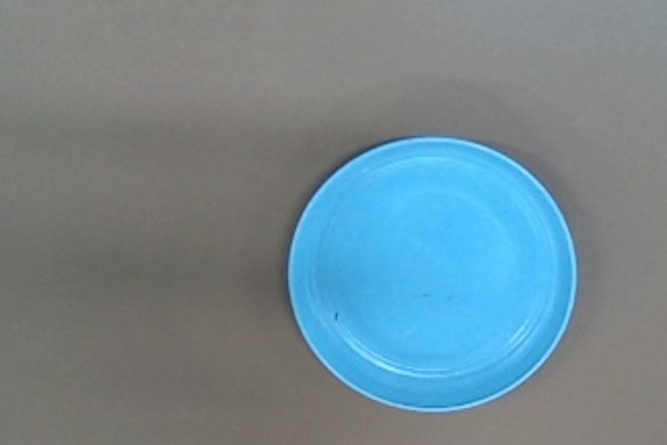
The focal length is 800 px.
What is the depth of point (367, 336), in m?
0.580
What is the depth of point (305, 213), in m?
0.538
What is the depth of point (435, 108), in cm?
53.9
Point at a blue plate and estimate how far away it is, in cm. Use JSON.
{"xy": [431, 272], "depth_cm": 56.7}
